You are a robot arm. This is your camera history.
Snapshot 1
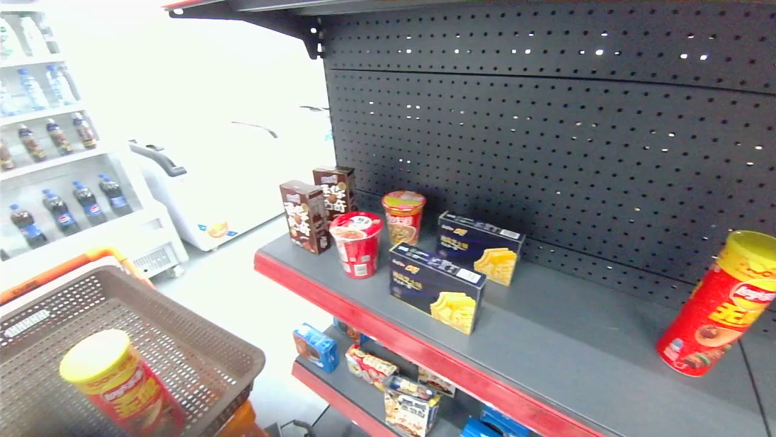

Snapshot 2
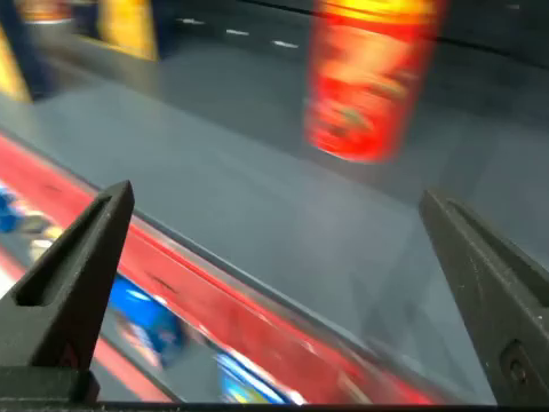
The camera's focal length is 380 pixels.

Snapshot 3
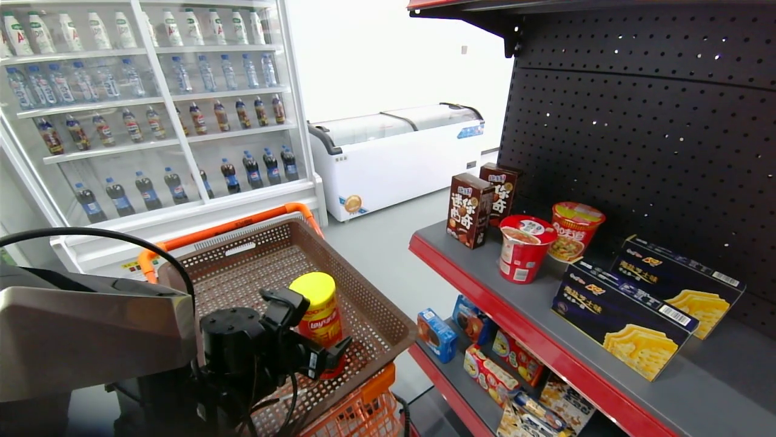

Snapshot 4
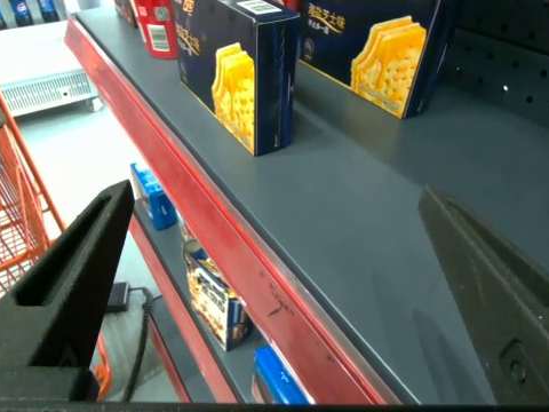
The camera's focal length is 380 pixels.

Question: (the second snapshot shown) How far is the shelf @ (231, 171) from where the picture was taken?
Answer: 11.4 inches.

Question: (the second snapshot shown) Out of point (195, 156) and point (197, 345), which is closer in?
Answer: Point (195, 156).

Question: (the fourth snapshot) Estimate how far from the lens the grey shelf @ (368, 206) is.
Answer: 10.0 inches.

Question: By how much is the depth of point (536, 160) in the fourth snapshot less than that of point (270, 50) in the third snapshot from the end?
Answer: 6.4 inches.

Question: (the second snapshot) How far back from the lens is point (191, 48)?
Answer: 18.4 inches.

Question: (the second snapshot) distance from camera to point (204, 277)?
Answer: 9.0 inches.

